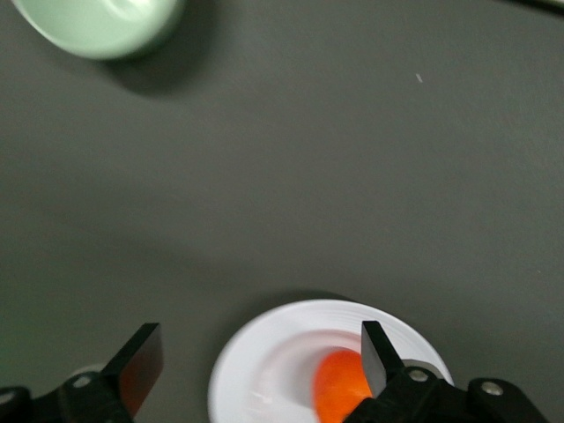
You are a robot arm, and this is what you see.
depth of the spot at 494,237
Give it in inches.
11.8 inches
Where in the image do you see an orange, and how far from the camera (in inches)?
339,389, 10.8 inches
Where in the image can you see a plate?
282,357
